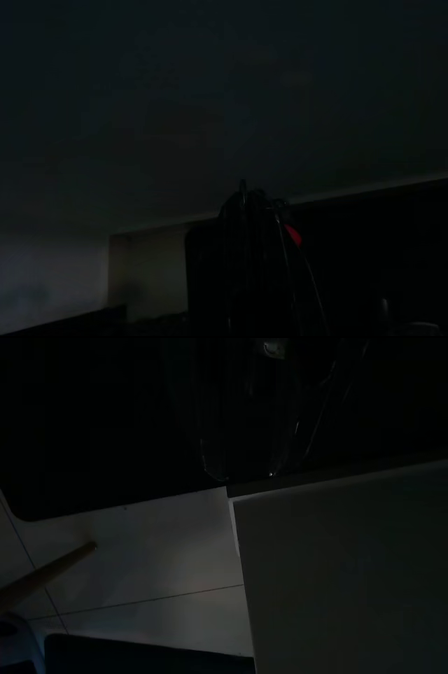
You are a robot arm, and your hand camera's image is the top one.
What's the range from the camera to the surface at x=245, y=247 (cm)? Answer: 7.6 centimeters
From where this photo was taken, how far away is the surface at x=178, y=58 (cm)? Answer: 17.3 centimeters
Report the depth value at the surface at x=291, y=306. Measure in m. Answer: 0.063 meters
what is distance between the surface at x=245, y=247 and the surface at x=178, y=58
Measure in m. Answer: 0.137 meters
